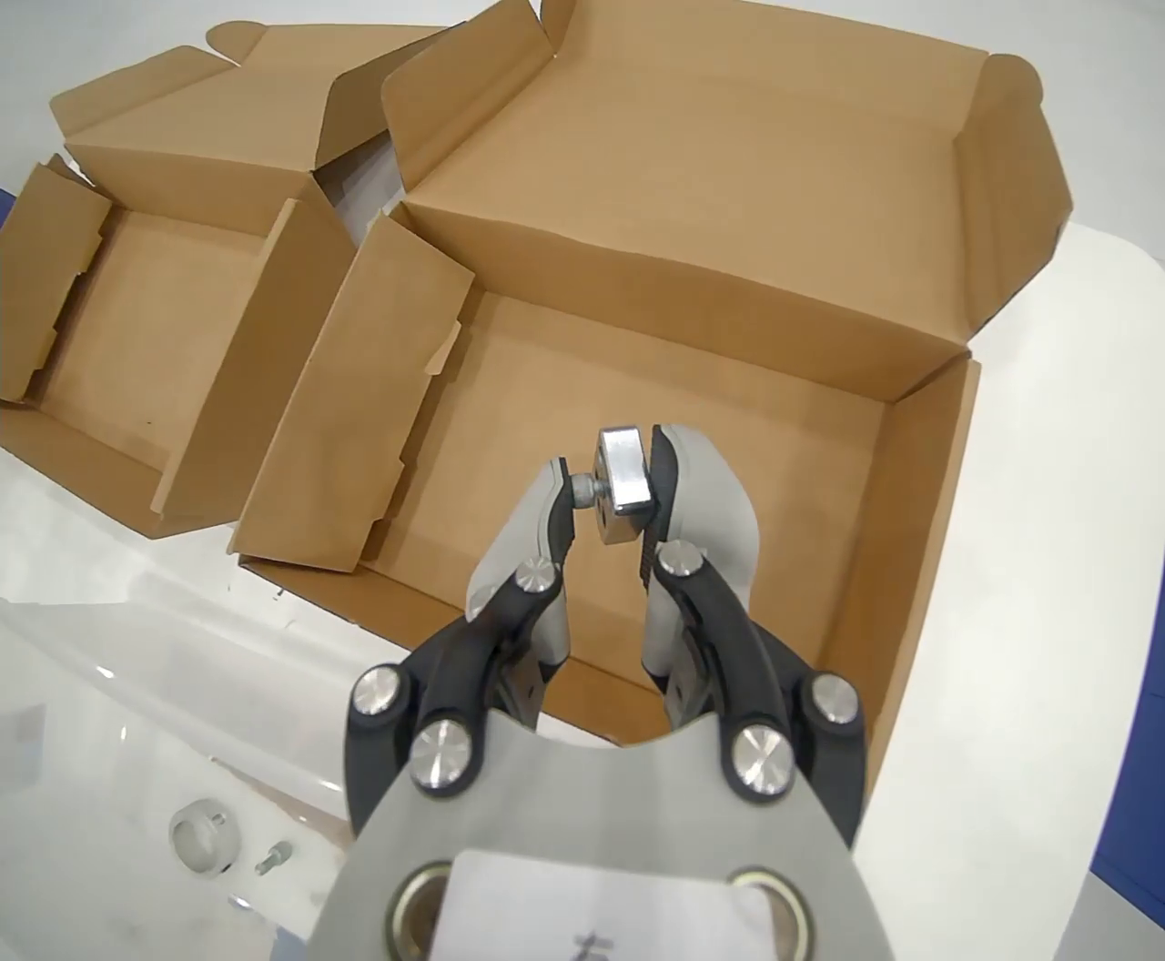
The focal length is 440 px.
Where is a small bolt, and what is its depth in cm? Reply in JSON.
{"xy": [271, 856], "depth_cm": 24.9}
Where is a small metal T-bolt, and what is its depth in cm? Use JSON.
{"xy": [584, 490], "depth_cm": 12.9}
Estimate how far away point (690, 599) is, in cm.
8.2
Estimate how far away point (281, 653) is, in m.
0.280
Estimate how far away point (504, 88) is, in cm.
28.4
